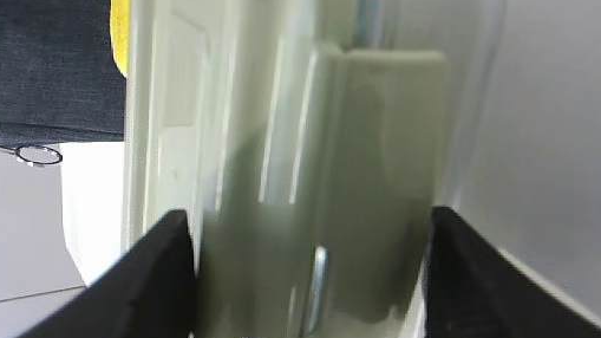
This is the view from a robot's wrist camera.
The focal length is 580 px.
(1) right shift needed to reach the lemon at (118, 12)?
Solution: no
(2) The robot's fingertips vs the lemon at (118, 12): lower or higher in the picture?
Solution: The robot's fingertips are lower in the picture.
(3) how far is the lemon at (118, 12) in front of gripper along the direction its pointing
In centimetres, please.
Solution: Around 15.8 centimetres to go.
